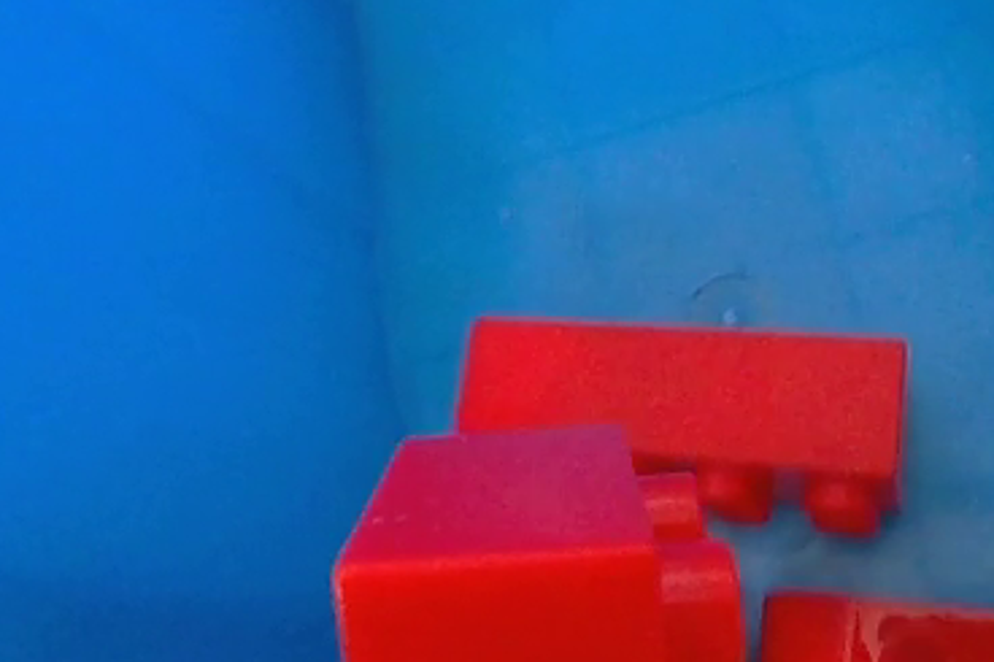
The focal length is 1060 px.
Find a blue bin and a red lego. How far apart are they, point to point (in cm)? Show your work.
Blue bin: at (158, 63), depth ~ 15.1 cm
Red lego: at (776, 414), depth ~ 14.0 cm
Offset in the image plane ~ 10.0 cm
Depth offset = 15.1 - 14.0 = 1.1 cm
Distance = sqrt(offset in the image plane**2 + depth offset**2) = sqrt(10.0**2 + 1.1**2) = 10.1 cm
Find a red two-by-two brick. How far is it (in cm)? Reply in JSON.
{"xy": [536, 601], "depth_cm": 6.0}
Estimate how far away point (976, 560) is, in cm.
15.7
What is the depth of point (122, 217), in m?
0.13
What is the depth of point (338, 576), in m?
0.06
